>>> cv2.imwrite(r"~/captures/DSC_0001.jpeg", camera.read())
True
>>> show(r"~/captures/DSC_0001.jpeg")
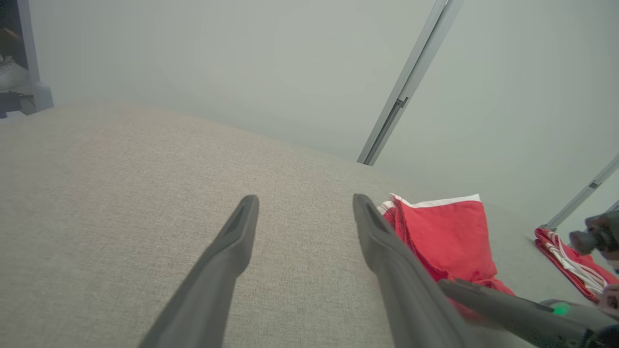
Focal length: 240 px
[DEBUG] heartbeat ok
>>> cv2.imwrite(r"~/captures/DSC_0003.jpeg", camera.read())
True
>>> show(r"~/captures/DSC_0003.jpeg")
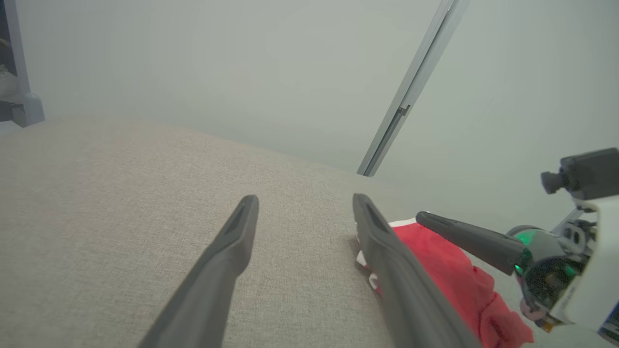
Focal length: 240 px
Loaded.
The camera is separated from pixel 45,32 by 0.532 m.
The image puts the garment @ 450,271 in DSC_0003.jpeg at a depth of 0.235 m.
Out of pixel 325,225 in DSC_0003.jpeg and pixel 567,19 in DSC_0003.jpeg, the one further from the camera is pixel 567,19 in DSC_0003.jpeg.
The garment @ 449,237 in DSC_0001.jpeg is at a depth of 0.255 m.
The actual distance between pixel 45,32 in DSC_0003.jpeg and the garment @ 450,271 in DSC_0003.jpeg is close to 0.935 m.
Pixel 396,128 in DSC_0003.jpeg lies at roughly 0.765 m from the camera.
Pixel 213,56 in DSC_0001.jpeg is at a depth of 0.635 m.
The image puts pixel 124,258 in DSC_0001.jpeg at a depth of 0.177 m.
